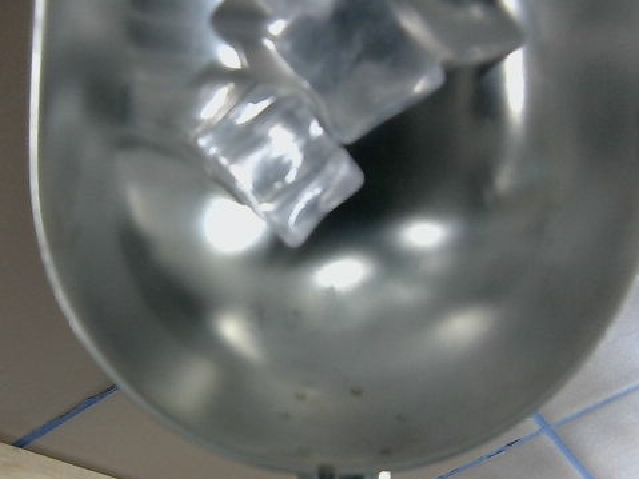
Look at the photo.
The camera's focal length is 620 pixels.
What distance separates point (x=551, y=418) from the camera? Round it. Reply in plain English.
Point (x=551, y=418) is at a depth of 66 cm.
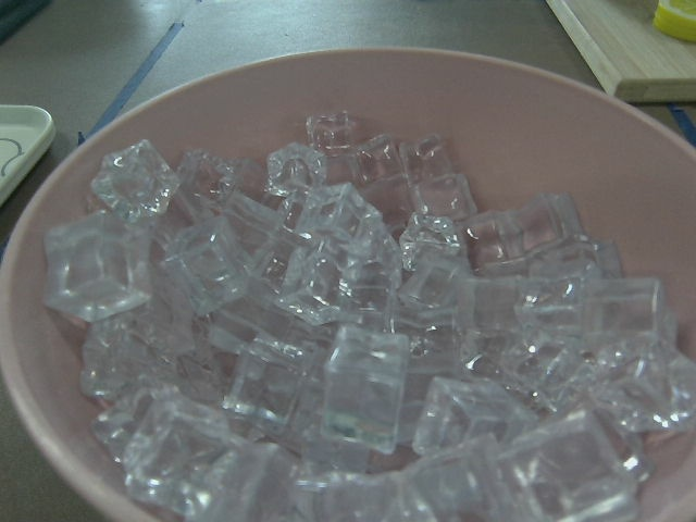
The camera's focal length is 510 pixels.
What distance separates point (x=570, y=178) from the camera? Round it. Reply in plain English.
Point (x=570, y=178) is at a depth of 20 cm.
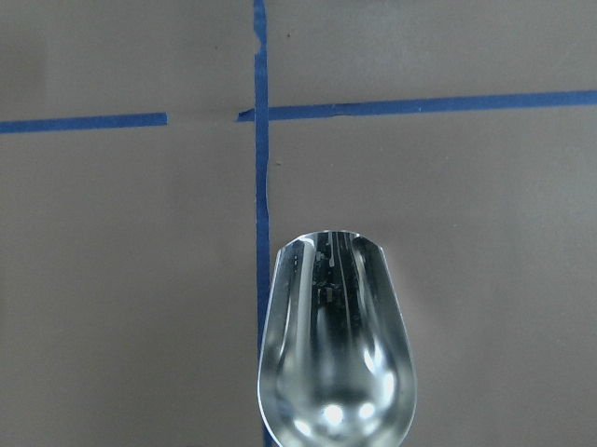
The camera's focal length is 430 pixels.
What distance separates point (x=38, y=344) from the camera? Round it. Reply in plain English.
Point (x=38, y=344) is at a depth of 33 cm.
